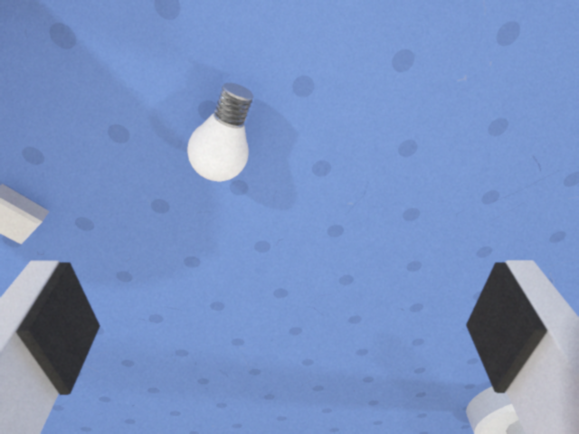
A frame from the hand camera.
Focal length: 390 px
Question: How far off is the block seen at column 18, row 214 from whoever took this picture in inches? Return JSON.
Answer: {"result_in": 6.7}

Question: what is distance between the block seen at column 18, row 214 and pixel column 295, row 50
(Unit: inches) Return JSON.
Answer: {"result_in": 5.4}

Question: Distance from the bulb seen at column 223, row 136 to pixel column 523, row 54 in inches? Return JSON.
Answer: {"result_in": 4.7}

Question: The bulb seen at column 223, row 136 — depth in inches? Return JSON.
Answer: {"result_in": 5.6}

